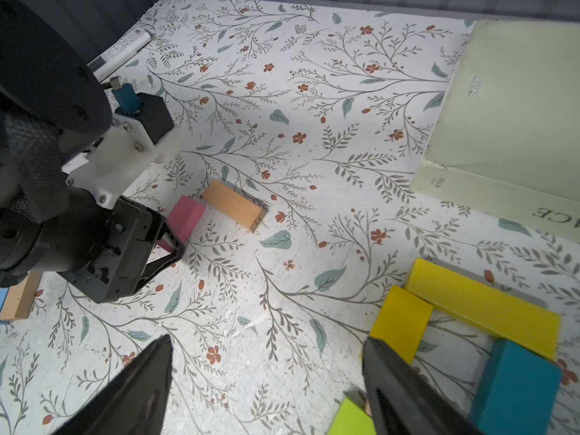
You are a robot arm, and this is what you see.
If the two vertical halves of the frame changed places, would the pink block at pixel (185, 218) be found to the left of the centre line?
no

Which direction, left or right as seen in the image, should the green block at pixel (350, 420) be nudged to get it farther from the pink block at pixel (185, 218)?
right

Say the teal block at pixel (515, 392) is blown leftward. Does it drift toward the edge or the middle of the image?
the middle

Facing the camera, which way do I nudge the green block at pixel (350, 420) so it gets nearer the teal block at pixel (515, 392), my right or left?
left

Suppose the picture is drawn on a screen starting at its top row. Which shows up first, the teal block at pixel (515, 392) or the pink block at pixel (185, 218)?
the pink block

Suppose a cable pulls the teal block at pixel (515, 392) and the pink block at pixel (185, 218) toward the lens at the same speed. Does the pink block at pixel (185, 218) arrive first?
no

